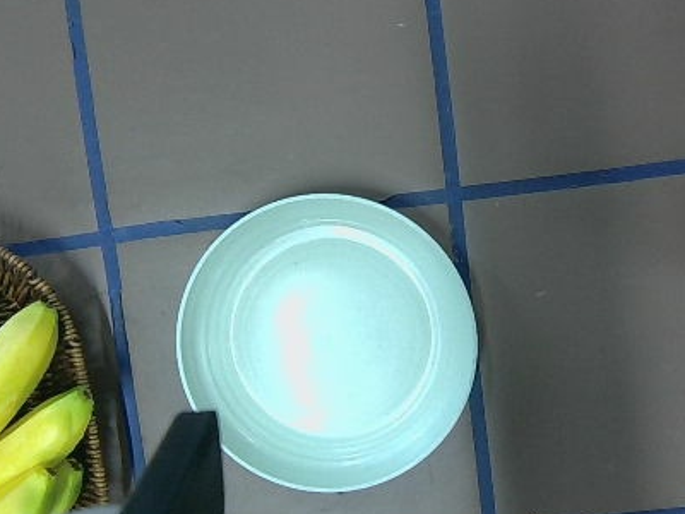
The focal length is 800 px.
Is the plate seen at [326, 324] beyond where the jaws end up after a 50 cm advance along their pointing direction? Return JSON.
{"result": false}

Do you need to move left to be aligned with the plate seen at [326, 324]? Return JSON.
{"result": true}

